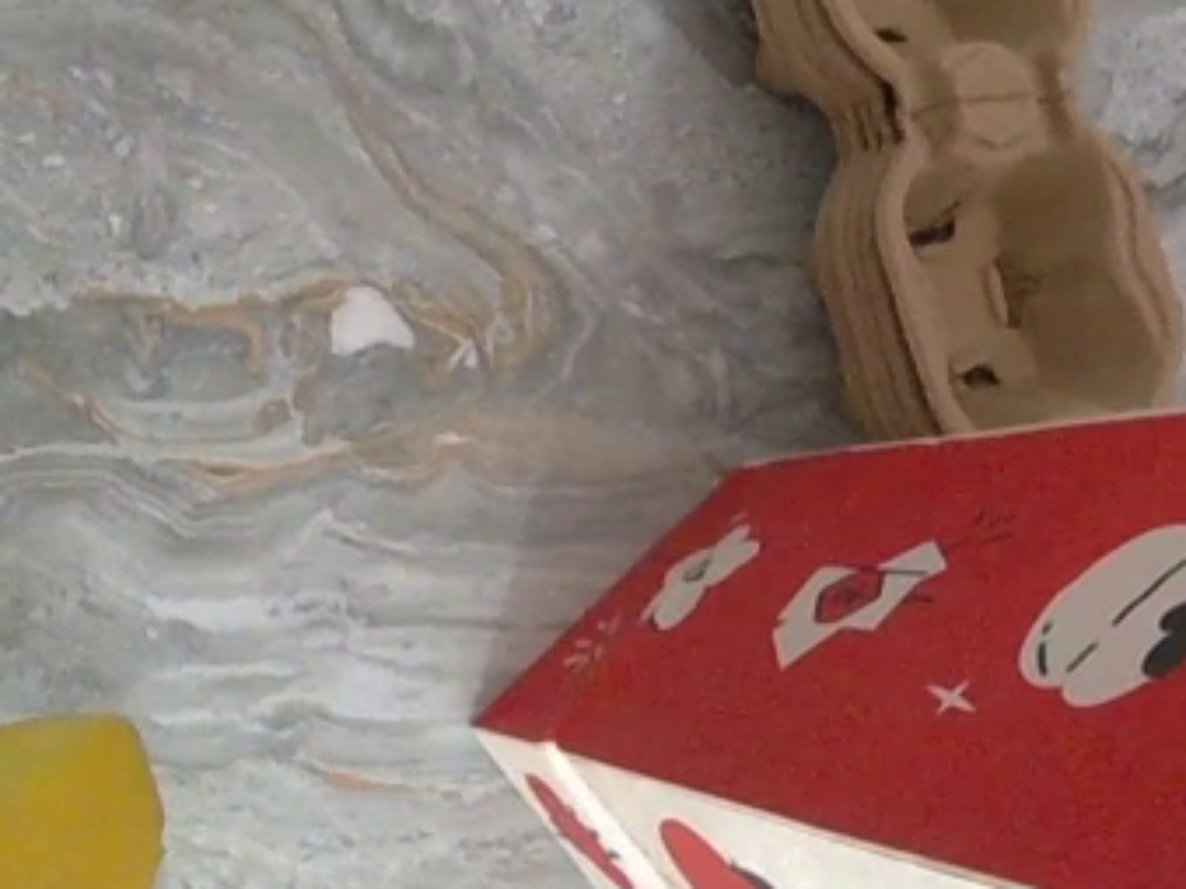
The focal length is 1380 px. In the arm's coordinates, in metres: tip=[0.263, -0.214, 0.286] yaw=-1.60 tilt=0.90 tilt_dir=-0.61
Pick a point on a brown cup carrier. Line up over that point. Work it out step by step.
Brown cup carrier: at (942, 82)
Spot straight below the gripper: (145, 693)
Offset right in the picture ≈ 0.177 m
Offset up in the picture ≈ 0.164 m
Picture right, in the arm's axes = (cos(yaw), sin(yaw)) = (cos(-1.60), sin(-1.60)) = (-0.029, -1.000)
Picture up, in the arm's axes = (-sin(yaw), cos(yaw)) = (1.000, -0.029)
Move = offset right × picture right + offset up × picture up = 0.177 × (-0.029, -1.000) + 0.164 × (1.000, -0.029) = (0.159, -0.182) m
Goal = tip + move = (0.263, -0.214) + (0.159, -0.182) = (0.422, -0.396) m
Distance to move = √(0.159² + (-0.182)²) = 0.242 m
Lined up to begin with (within 0.02 m)? 0.242 ≥ 0.02, so no
